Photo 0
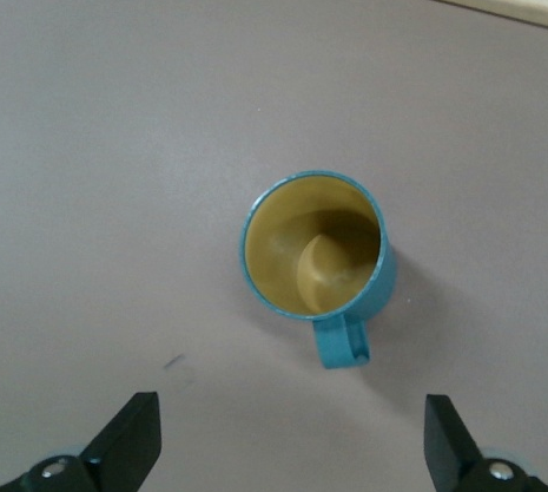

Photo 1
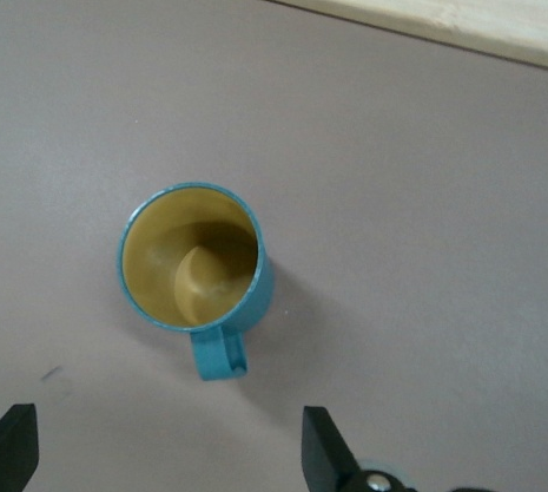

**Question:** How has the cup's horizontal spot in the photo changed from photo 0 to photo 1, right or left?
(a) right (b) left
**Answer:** b

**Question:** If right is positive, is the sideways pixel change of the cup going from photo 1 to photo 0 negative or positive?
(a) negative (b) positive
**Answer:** b

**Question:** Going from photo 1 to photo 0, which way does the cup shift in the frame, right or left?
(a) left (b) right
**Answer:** b

